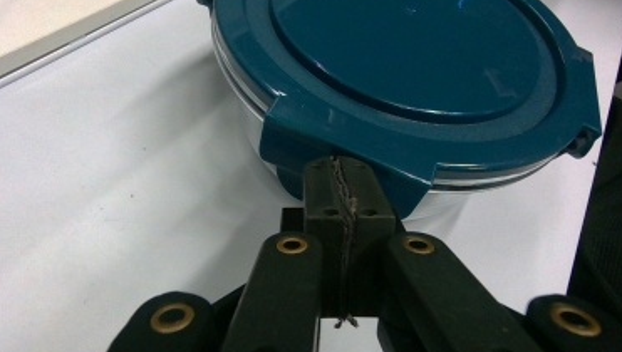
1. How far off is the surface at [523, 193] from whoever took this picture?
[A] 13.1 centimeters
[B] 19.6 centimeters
B
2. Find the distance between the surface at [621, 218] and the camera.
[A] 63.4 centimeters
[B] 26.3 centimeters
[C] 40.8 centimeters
B
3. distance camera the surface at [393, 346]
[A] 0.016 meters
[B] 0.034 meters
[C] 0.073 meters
C
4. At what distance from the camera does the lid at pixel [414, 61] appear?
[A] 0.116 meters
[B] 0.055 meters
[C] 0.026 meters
A
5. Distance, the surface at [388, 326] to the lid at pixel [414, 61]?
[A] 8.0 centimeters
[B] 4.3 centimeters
A
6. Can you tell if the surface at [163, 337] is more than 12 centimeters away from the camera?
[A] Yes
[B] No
B
